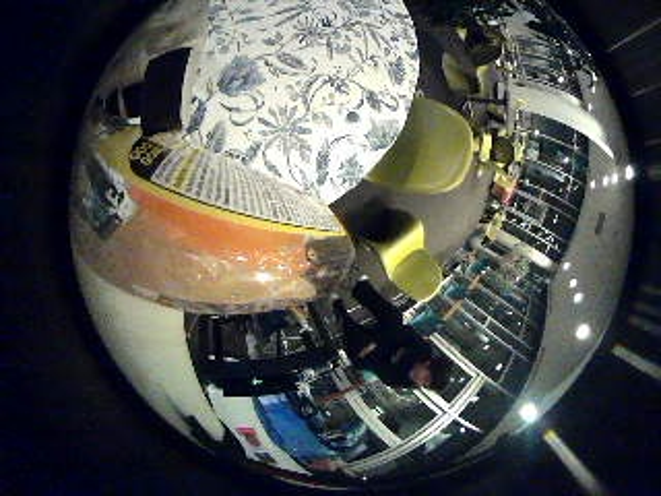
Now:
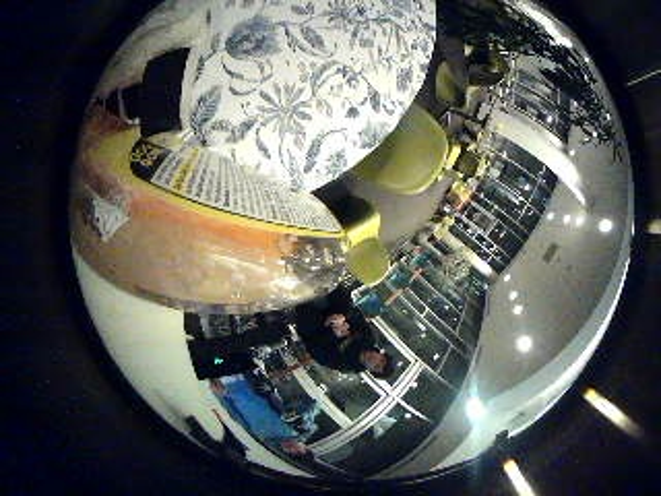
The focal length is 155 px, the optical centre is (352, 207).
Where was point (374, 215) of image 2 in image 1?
[417, 225]
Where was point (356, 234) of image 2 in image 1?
[399, 249]
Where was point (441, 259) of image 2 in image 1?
[498, 261]
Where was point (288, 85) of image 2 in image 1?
[281, 107]
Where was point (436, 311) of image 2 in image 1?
[499, 318]
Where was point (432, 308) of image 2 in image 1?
[495, 317]
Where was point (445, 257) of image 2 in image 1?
[502, 258]
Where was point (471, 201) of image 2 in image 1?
[518, 191]
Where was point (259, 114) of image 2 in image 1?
[262, 138]
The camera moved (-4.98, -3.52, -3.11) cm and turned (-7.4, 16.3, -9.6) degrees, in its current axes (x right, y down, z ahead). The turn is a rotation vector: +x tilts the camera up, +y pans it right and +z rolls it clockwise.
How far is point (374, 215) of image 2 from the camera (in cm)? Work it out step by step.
In image 1: (417, 225)
Lens distortion: small
Without the rotation = (417, 225) rotated by (7.4, -16.3, 9.6) degrees = (367, 211)
Parallax in x = 367 - 374 = -7 px, too small to triangulate
Depth by eye ≈ 154.2 cm
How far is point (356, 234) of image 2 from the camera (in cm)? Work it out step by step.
In image 1: (399, 249)
Lens distortion: small
Without the rotation = (399, 249) rotated by (7.4, -16.3, 9.6) degrees = (348, 230)
Parallax in x = 348 - 356 = -8 px, too small to triangulate
Depth by eye ≈ 150.3 cm
